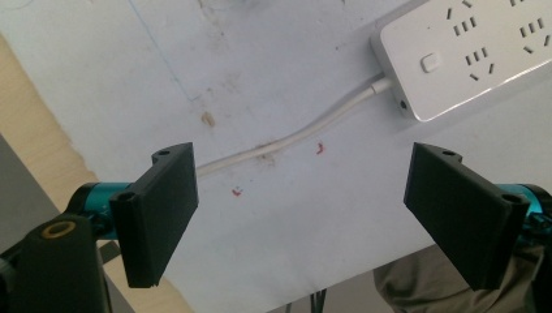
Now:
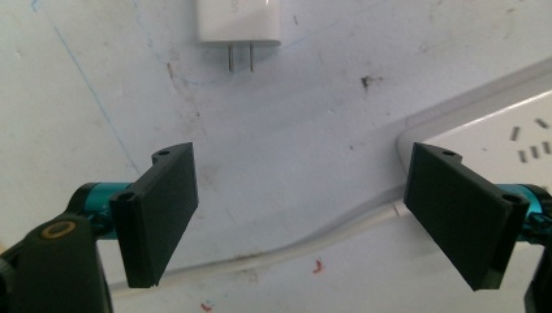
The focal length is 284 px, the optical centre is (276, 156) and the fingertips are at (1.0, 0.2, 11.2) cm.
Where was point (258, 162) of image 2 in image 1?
[269, 67]
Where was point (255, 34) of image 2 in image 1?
out of view
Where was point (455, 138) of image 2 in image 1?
[407, 22]
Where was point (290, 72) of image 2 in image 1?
out of view
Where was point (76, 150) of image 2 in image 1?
[133, 71]
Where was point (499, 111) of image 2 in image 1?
out of view
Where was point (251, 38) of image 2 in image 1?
out of view
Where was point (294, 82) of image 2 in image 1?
[291, 2]
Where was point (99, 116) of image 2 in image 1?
[149, 43]
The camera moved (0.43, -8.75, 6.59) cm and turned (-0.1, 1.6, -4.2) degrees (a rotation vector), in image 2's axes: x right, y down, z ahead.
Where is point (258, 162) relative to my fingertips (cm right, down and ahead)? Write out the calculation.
In image 1: (269, 67)
Lens distortion: small
Without the rotation = (269, 67) rotated by (0.1, -1.6, 4.2) degrees = (268, 66)
Parallax in y = 66 - 162 = -96 px
Pixels from centre = 66 - 156 = -90 px
Depth = (focal length * move down - pixels from centre * move ahead) / parallax = (284 * (-8.75) - (-90) * 6.59) / (-96) = (-2485 - (-593.1)) / (-96) = -1891.9 / (-96) = 19.7 cm
Right of the camera = (x - centre x) * depth / focal length = (258 - 276) * 19.7 / 284 = -1.2 cm
Down from the camera = (y - centre y) * depth / focal length = (162 - 156) * 19.7 / 284 = 0.4 cm
From the fingertips = (right, down, depth) - fingertips = (-1.2, 0.4, 19.7) - (1.0, 0.2, 11.2) = (-2.2, 0.2, 8.5) cm
Between the fingers? no
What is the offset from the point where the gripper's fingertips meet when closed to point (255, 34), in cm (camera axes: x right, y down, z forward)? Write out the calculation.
In image 1: out of view, so can't triangulate
Estimated depth ≈ 15.2 cm
Right of the camera = (x - centre x) * depth / focal length = (255 - 276) * 15.2 / 284 = -1.1 cm
Down from the camera = (y - centre y) * depth / focal length = (34 - 156) * 15.2 / 284 = -6.5 cm
From the fingertips = (right, down, depth) - fingertips = (-1.1, -6.5, 15.2) - (1.0, 0.2, 11.2) = (-2.1, -6.7, 4.0) cm
Between the fingers? no
